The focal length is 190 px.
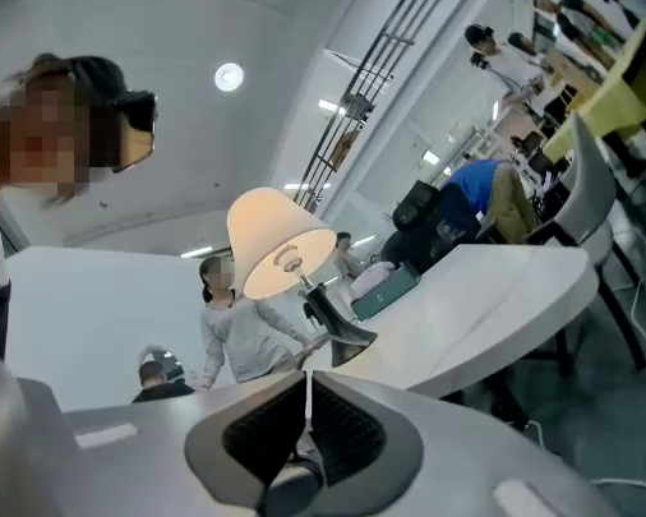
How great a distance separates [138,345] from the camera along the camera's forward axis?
4.346ft

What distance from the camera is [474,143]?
2105 mm

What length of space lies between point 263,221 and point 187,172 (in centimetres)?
523.8

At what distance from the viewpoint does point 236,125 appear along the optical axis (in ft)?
12.168

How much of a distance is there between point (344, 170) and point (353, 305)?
320.9cm

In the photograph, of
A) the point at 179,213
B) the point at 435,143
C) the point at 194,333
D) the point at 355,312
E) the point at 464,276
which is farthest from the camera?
the point at 179,213

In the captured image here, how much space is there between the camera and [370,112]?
2978 mm

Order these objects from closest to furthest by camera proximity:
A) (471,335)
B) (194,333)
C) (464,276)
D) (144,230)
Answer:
1. (471,335)
2. (464,276)
3. (194,333)
4. (144,230)

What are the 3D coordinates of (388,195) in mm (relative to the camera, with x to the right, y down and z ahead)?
(1308, -1260, 3733)

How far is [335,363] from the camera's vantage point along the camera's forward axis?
0.962ft

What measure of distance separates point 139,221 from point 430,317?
6397mm

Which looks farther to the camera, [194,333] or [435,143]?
[435,143]

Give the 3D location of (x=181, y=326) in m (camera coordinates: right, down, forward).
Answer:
(-1.565, 0.722, 1.755)

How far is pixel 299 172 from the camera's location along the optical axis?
201.70 inches

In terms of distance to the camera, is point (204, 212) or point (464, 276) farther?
point (204, 212)

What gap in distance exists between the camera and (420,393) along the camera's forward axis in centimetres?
9.3

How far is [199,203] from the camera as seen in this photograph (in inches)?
194.09

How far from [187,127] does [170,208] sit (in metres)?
2.338

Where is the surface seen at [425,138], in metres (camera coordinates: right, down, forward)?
(1.911, -2.267, 3.149)

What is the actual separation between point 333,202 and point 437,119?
2459mm

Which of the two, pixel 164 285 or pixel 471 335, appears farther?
pixel 164 285

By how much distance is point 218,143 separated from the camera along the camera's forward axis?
3.846 metres

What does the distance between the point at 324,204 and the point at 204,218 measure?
3.758m
